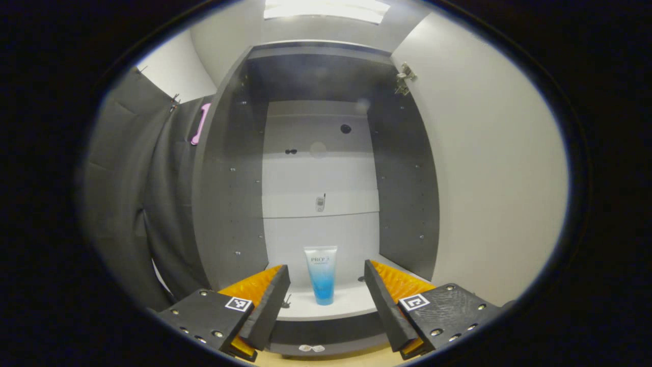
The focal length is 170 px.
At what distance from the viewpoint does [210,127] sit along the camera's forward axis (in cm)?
17.6

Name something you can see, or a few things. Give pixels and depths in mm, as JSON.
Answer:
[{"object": "blue-and-white tube", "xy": [322, 274], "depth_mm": 229}, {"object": "cabinet", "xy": [229, 204], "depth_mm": 247}]

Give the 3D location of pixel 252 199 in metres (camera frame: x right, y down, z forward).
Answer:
(-0.183, 0.038, 0.383)

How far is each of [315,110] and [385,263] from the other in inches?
25.25

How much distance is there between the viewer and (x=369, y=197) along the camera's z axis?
520 mm

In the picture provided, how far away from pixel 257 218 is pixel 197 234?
0.869 ft

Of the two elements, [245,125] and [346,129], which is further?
[346,129]

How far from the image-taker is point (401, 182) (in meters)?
0.373

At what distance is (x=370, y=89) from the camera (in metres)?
0.444

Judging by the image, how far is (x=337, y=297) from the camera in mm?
253

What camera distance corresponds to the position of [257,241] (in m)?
0.382

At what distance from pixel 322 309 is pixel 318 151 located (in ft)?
1.641

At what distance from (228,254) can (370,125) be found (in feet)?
1.995

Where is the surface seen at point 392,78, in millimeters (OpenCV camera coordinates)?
(179, -318, 309)

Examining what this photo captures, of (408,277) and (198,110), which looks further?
(198,110)

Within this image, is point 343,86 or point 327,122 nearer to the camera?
point 343,86

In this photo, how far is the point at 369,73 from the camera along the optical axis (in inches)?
13.42

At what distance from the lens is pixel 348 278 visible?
346 mm
